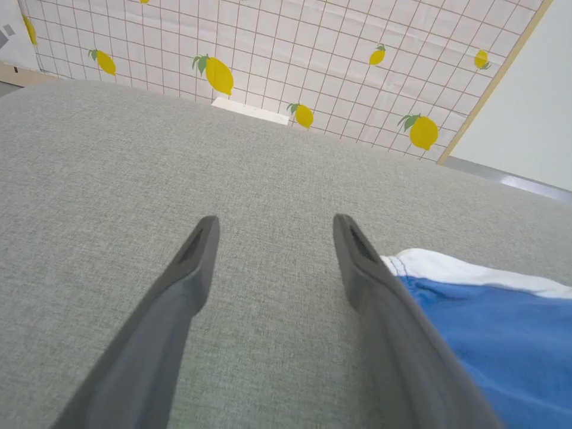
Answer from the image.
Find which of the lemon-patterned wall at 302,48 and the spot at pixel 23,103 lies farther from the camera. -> Probably the lemon-patterned wall at 302,48.
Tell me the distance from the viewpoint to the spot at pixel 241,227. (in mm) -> The depth is 203 millimeters.
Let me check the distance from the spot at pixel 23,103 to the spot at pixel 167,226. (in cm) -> Straight line: 24 centimeters.
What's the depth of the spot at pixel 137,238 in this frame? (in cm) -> 18 centimeters, roughly.
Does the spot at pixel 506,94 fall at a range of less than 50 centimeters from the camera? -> No.
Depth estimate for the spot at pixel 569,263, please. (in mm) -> The depth is 270 millimeters.
